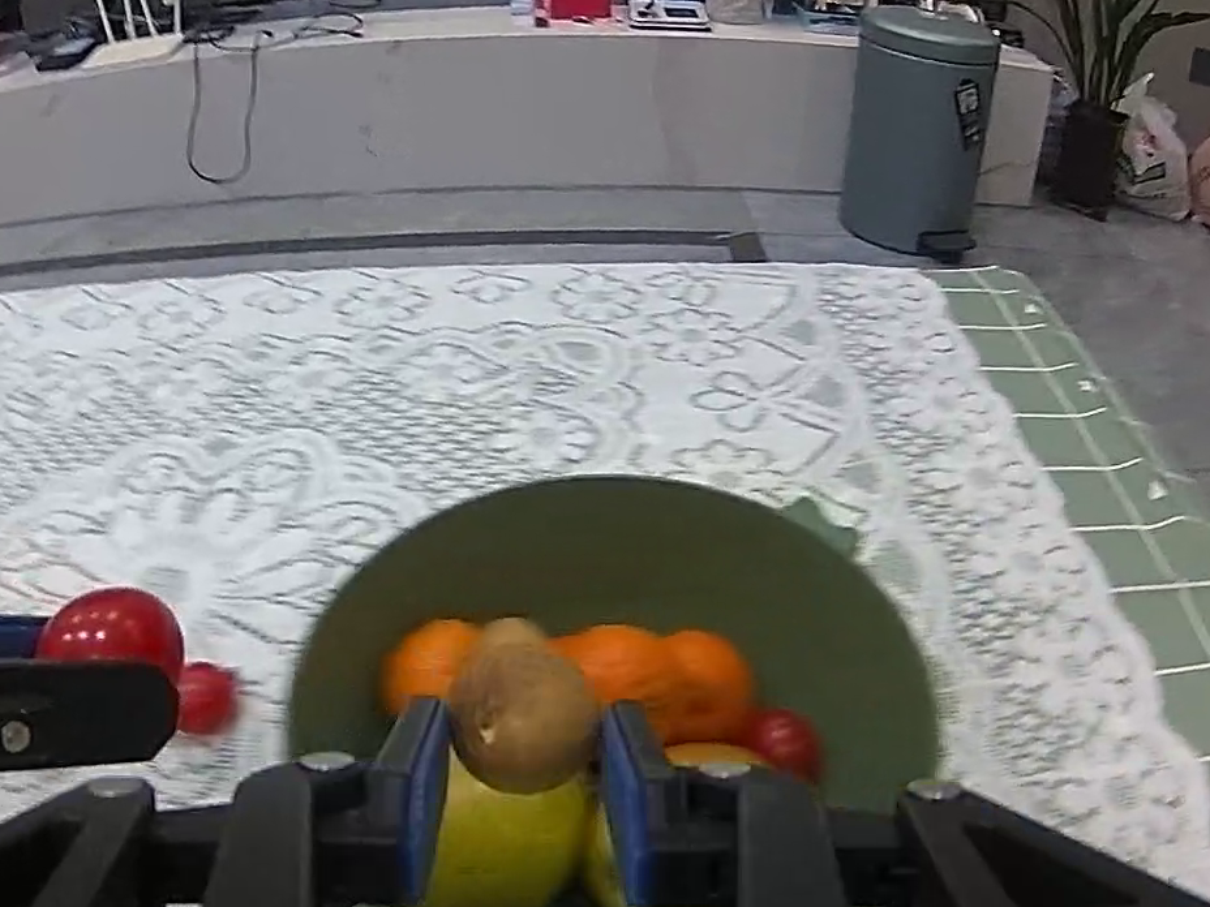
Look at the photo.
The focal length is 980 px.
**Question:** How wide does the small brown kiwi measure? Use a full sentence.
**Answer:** The small brown kiwi has a width of 2.4 centimeters.

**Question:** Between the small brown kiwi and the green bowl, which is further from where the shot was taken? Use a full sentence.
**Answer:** Between the green bowl and the small brown kiwi, the one lying at greater depth is the green bowl.

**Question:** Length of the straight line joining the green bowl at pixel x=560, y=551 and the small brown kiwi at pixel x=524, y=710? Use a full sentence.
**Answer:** A straight line from the green bowl at pixel x=560, y=551 to the small brown kiwi at pixel x=524, y=710 would be 21.7 centimeters long.

